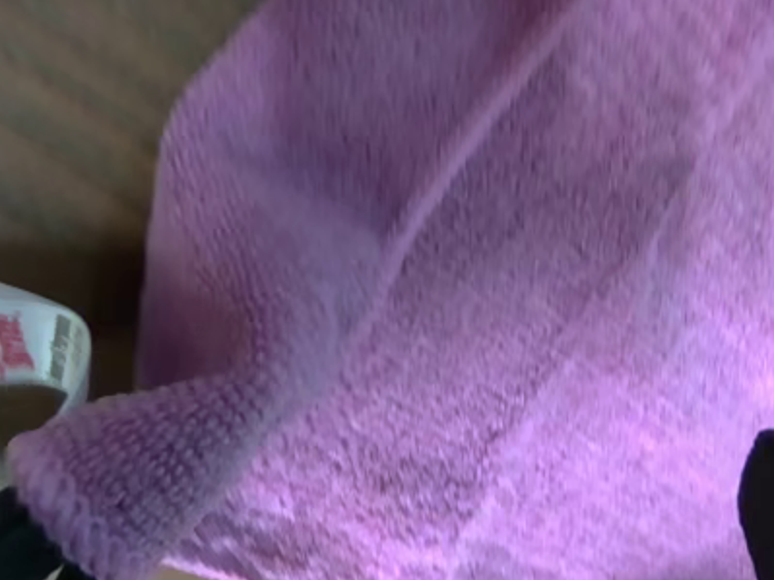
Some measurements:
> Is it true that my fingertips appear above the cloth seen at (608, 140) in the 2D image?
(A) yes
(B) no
(B)
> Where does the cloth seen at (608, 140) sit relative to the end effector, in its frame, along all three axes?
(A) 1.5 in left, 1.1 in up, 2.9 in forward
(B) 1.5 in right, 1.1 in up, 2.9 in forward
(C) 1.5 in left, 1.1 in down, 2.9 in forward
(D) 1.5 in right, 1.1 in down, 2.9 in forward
(B)
